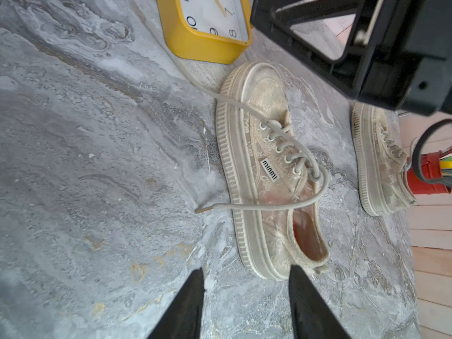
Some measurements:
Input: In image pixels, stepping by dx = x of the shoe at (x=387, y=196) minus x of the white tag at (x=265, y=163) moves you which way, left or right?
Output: right
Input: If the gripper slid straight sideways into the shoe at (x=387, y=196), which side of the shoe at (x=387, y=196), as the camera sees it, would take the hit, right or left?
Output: left
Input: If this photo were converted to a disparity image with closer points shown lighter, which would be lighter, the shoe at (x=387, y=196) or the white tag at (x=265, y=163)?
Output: the white tag
